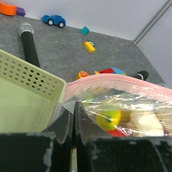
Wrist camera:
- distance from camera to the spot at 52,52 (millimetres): 530
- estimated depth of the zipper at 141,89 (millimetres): 156
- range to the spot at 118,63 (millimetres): 695
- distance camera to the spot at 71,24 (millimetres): 707
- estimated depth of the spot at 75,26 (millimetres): 720
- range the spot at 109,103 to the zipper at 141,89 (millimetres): 35
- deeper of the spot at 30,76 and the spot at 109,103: spot at 30,76
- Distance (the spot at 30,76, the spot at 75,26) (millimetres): 451
